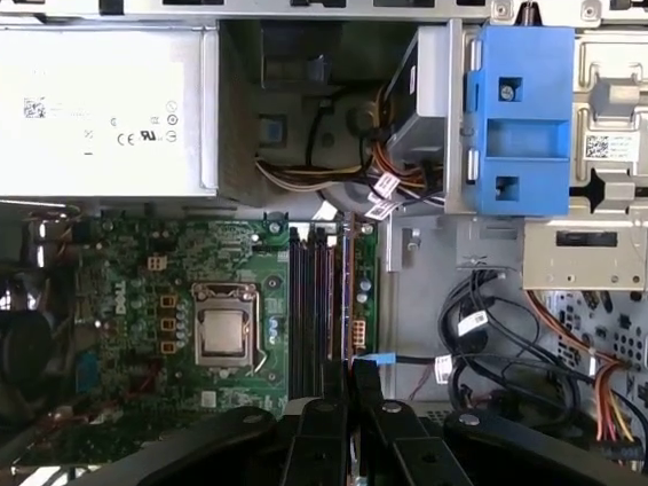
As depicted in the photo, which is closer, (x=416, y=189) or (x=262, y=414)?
(x=262, y=414)

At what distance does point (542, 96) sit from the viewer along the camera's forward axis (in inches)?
7.85

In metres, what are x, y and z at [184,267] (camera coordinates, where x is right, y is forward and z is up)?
(-0.110, 0.355, -0.020)

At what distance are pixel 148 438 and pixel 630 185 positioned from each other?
33.1 centimetres

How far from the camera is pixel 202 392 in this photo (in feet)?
1.18

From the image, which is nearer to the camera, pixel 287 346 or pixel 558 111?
pixel 558 111

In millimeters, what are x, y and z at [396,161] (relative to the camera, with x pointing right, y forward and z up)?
(52, 330, 59)

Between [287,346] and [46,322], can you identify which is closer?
[46,322]

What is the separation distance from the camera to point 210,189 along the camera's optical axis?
21.1 cm

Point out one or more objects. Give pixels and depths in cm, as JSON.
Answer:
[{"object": "processor socket", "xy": [223, 332], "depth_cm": 35.2}, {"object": "power supply", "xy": [74, 111], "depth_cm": 20.9}, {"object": "blue drive bracket", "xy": [516, 116], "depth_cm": 19.9}]

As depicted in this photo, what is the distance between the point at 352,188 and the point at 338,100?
0.07 m

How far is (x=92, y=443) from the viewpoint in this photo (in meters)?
0.31

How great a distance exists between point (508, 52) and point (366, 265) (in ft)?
0.64

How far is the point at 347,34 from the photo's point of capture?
0.23 metres

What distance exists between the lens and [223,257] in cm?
35.5

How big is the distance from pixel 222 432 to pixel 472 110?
172mm

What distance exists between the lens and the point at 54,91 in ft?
0.68

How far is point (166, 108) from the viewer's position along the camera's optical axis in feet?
0.69
